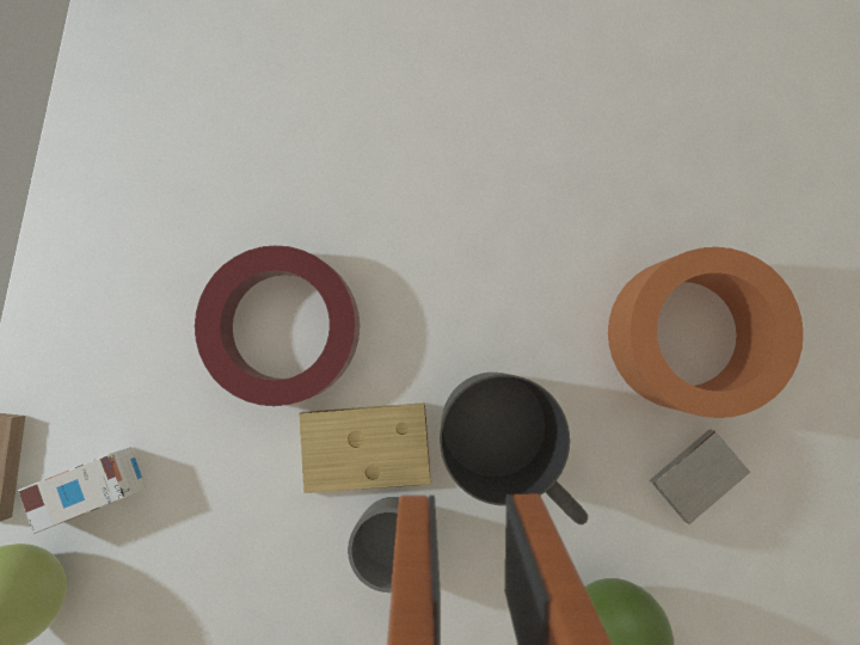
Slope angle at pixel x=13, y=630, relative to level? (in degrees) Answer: 49
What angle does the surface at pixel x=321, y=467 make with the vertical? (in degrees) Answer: 90
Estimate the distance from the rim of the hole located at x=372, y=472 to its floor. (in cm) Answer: 0.4
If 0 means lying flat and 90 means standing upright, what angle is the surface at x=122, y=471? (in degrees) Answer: 89
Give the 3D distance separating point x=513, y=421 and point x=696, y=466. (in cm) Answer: 13.1
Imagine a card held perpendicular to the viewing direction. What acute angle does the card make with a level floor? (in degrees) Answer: 3
